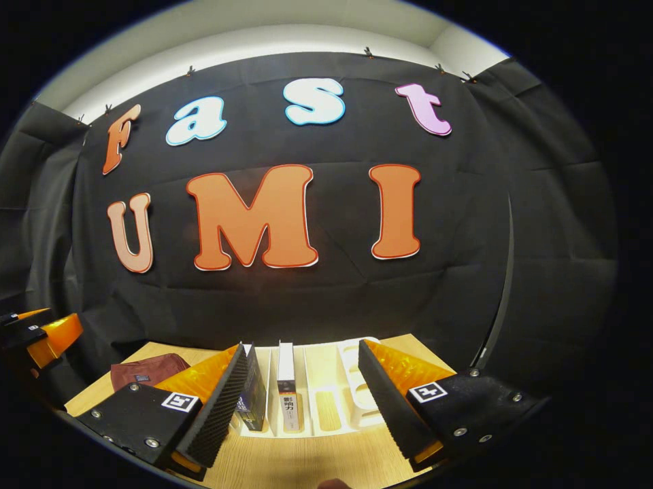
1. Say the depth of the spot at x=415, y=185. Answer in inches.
23.6 inches
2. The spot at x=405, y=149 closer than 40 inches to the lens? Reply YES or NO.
YES
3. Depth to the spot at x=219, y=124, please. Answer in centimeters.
50.1 centimeters
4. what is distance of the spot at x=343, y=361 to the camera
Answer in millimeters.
415 millimeters
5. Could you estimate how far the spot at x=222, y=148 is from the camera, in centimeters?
50.8 centimeters
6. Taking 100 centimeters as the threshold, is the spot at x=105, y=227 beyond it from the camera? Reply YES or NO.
NO
